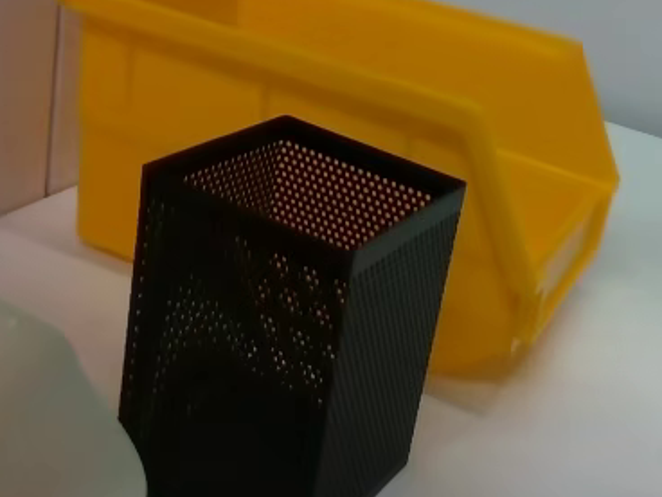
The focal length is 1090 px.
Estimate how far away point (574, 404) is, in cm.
44.7
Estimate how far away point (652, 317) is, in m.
0.54
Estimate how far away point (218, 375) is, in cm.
31.9
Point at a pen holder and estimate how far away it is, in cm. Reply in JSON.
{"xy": [294, 245], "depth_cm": 29.5}
